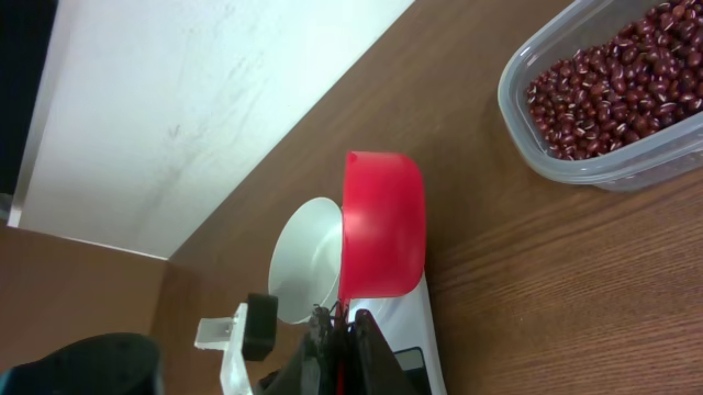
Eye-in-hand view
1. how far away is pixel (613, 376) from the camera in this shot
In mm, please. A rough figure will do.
202mm.
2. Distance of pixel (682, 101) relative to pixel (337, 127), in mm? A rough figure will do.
425mm.
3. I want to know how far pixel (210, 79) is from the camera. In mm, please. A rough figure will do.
606mm.
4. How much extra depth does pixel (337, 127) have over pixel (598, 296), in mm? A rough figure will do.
338mm.
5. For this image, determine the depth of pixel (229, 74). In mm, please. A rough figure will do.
600mm.
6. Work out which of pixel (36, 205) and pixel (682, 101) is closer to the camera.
Pixel (682, 101).
